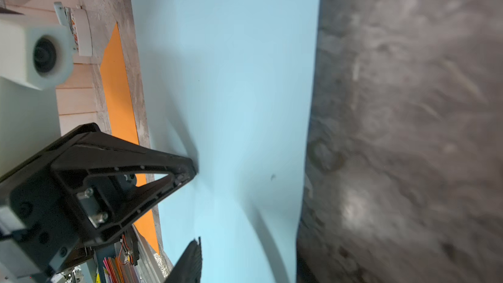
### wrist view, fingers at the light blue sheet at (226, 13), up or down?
In the picture, up.

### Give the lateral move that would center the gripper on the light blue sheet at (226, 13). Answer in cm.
Should be 0.8 cm to the left.

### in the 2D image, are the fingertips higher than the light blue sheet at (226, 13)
No.

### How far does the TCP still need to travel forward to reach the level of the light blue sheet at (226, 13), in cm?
Estimated 4.3 cm.

